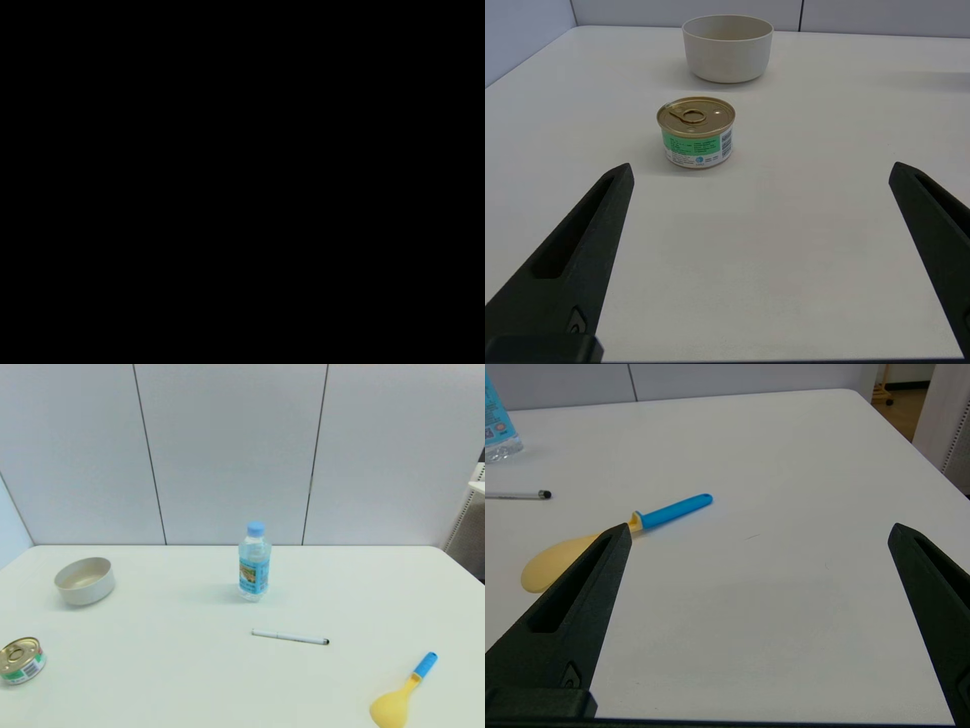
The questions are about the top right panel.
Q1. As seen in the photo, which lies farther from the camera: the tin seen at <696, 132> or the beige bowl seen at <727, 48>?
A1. beige bowl

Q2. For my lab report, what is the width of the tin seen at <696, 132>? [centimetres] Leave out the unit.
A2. 6.0

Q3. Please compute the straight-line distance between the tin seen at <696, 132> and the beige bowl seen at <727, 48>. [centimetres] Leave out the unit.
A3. 15.2

